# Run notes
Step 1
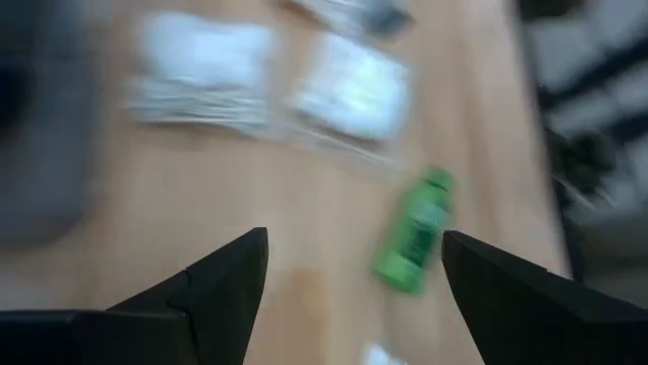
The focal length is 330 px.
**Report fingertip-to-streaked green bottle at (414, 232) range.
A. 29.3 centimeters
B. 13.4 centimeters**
B

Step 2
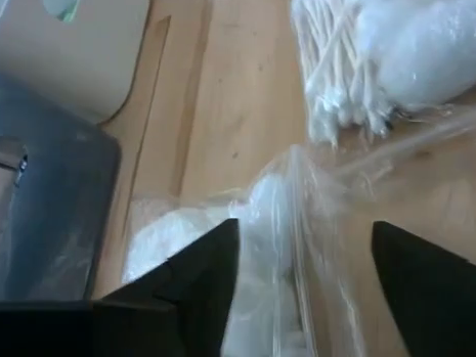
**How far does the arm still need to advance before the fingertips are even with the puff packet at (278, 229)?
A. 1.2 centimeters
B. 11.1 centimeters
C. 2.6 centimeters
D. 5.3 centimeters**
A

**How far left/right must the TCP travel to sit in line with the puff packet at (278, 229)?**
left 0.9 centimeters

